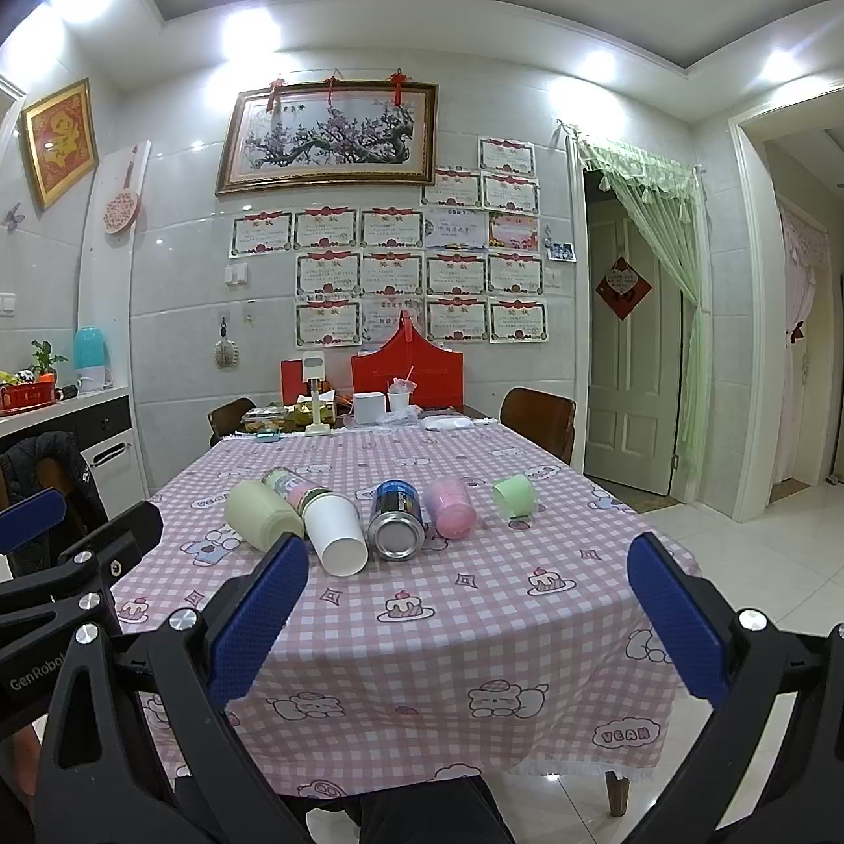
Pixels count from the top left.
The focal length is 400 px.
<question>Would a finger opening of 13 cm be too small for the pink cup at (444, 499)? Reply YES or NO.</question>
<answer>NO.</answer>
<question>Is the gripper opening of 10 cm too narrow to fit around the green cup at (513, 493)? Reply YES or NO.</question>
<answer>NO.</answer>
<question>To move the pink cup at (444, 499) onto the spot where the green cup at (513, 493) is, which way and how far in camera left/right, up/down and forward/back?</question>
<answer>9.2 cm to the right / 0.0 cm up / 4.0 cm forward.</answer>
